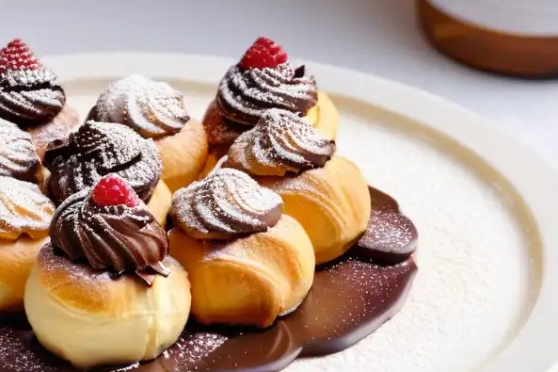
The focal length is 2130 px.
### Is it more than 120 centimetres from the camera to the chocolate sauce pool at pixel 199,346?
no

### please estimate depth for the stacked pastry mound at pixel 137,203
I'd say 75.7 centimetres.

### Camera-to-chocolate ganache swirl at pixel 102,160 range?
The chocolate ganache swirl at pixel 102,160 sits about 79.7 centimetres away.

